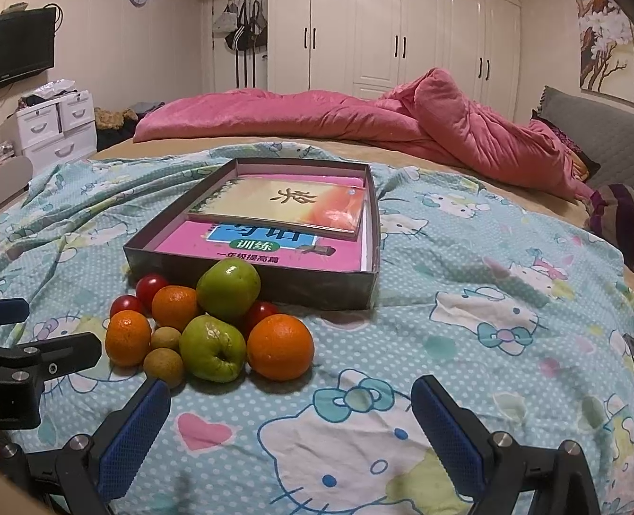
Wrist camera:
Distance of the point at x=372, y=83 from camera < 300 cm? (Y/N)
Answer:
Y
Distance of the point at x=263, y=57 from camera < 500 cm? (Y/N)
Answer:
Y
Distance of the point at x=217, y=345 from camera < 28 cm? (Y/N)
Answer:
Y
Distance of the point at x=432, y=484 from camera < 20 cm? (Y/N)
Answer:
Y
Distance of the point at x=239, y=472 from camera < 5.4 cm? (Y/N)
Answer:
N
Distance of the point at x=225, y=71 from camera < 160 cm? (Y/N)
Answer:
N
